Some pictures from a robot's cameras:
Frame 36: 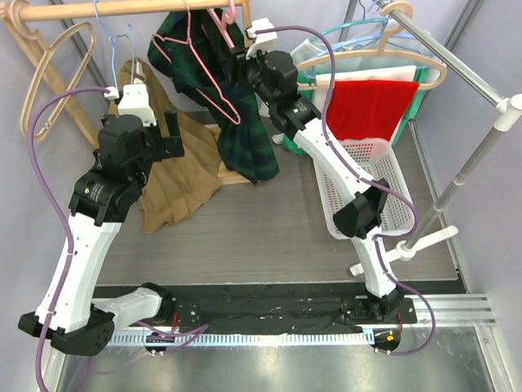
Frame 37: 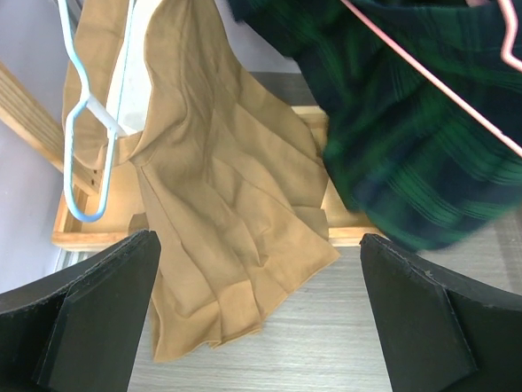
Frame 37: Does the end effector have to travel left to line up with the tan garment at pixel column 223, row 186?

Yes

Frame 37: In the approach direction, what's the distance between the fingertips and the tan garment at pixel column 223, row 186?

Around 7.7 inches to go.

